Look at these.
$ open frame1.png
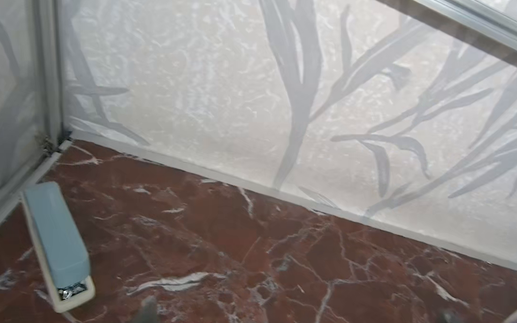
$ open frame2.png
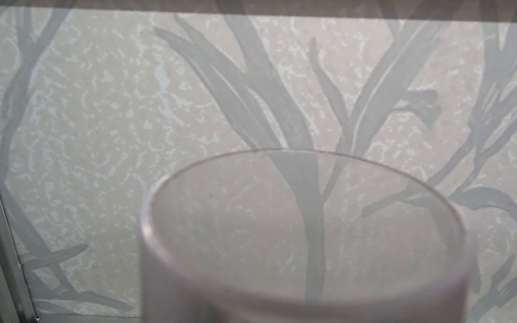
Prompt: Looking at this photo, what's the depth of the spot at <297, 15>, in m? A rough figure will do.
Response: 0.31

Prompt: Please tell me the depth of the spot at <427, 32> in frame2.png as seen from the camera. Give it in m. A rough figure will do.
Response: 0.30

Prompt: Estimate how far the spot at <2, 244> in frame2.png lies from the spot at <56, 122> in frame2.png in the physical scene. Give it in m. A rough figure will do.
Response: 0.17

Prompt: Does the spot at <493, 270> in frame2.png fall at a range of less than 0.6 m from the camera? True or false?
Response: true

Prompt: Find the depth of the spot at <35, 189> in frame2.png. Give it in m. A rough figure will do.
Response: 0.42

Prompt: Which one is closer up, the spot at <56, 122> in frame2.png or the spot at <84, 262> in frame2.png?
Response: spot at <56, 122> in frame2.png

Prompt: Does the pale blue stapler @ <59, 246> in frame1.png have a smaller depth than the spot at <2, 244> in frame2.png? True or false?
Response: true

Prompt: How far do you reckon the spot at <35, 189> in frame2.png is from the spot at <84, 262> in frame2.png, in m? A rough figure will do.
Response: 0.10

